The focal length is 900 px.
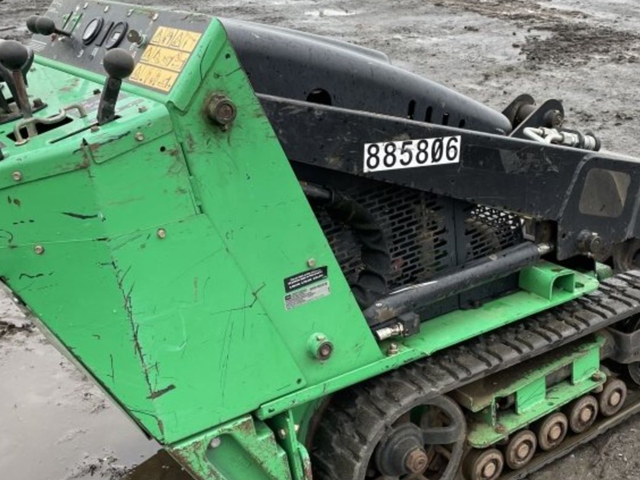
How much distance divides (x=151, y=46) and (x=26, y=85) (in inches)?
21.5

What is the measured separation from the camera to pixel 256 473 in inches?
112

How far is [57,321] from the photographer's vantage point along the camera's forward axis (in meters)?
2.49

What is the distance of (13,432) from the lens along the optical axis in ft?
13.3

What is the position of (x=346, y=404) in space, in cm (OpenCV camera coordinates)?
(9, 57, 308)

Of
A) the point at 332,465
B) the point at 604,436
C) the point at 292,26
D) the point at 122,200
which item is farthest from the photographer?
the point at 292,26

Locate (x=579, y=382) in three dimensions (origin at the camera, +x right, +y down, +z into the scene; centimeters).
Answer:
(107, 59, 361)

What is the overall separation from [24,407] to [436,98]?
2.46 metres

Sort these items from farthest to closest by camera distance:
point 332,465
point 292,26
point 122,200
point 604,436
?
point 292,26, point 604,436, point 332,465, point 122,200

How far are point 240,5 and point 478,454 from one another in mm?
11343

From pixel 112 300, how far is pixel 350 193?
92cm

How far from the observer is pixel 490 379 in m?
3.41

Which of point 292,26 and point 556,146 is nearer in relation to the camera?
point 556,146

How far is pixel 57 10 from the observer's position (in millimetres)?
3502

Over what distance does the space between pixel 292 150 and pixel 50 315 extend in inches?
32.8

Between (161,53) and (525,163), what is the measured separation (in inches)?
51.7

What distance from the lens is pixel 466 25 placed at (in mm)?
11529

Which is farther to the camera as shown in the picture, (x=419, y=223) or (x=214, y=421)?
(x=419, y=223)

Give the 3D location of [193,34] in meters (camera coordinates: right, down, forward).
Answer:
(-0.35, -0.57, 2.57)

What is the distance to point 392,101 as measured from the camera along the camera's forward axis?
9.96 feet

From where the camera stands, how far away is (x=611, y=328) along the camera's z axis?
3.74 meters

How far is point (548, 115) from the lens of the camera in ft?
11.7

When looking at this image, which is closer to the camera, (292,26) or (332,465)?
(332,465)
